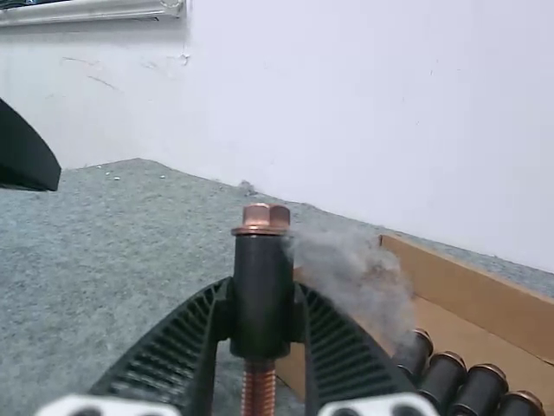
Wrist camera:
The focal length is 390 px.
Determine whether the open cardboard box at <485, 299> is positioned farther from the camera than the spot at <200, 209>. No.
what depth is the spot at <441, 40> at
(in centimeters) ~42.0 cm.
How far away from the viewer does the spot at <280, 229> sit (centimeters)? ~12.2 cm.
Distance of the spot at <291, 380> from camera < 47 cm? Yes.
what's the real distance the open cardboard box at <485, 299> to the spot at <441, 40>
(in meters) ~0.279 m.
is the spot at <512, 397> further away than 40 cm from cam No.
